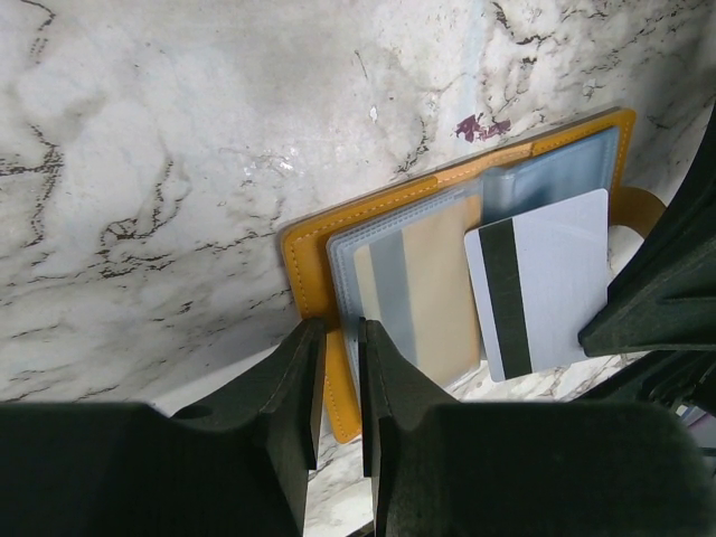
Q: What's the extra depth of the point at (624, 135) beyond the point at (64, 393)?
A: ~6.3 cm
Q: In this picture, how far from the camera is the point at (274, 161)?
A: ~12.2 cm
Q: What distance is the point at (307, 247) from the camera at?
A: ~13.6 cm
